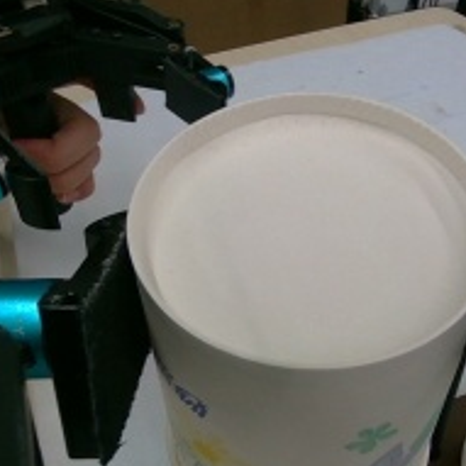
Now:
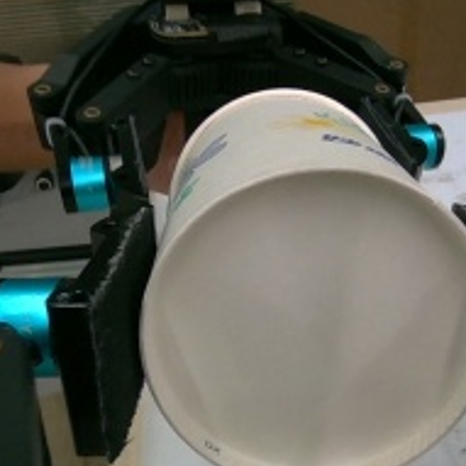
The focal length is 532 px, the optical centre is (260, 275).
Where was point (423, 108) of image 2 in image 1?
[267, 51]
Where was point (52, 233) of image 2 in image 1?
out of view
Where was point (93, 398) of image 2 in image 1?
on the gripper
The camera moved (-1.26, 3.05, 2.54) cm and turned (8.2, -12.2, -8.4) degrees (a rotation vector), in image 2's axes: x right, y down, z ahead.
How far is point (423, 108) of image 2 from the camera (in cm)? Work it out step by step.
In image 1: (267, 51)
Lens distortion: small
Corrected for the turn = (267, 51) rotated by (-8.2, 12.2, 8.4) degrees = (406, 142)
Shift in y = 142 - 108 = 34 px
Pixels from centre = 142 - 275 = -133 px
Depth = (focal length * move down - pixels from centre * move ahead) / shift = (532 * 3.05 - (-133) * 2.54) / 34 = (1622.6 - (-337.82)) / 34 = 1960.42 / 34 = 57.7 cm
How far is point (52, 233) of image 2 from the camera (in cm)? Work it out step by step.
In image 1: out of view, so can't triangulate
Estimated depth ≈ 166.7 cm
